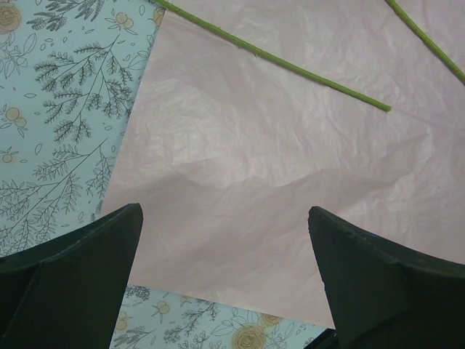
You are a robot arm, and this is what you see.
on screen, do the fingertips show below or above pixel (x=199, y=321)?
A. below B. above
B
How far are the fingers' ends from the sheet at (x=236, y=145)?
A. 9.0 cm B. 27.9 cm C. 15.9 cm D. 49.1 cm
C
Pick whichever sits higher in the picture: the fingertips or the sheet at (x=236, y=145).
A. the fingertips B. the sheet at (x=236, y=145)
B
